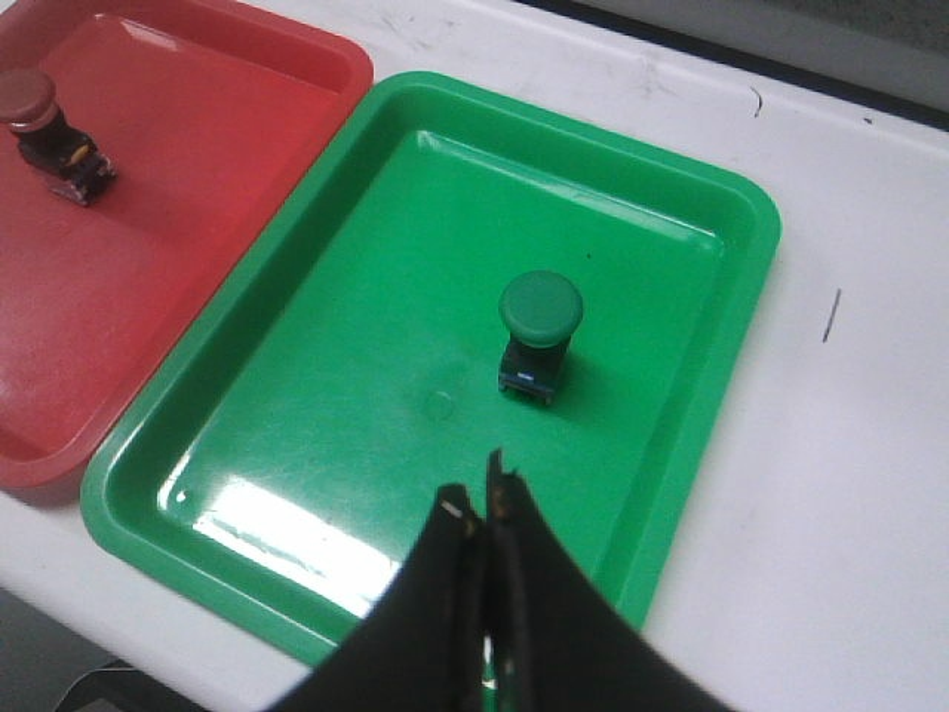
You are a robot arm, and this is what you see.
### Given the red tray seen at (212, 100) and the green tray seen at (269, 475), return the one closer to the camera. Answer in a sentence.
Depth-wise, of the red tray seen at (212, 100) and the green tray seen at (269, 475), the nearer is the green tray.

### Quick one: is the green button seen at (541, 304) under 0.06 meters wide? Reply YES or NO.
YES

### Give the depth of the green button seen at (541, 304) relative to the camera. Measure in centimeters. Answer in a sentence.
Along the camera's viewing axis, the green button seen at (541, 304) is 33.2 centimeters out.

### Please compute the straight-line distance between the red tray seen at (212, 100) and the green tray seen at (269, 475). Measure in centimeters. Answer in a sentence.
The distance separating the red tray seen at (212, 100) and the green tray seen at (269, 475) is roughly 26.8 centimeters.

